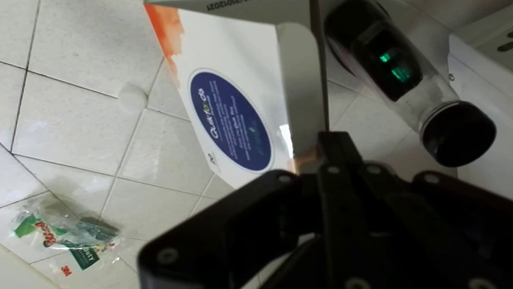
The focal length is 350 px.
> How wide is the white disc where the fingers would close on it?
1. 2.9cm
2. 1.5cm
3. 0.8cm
1
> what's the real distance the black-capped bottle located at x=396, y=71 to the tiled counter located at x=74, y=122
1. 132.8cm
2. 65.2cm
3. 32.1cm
3
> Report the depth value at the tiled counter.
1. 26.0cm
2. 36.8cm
2
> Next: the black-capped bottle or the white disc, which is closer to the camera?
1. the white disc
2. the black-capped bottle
2
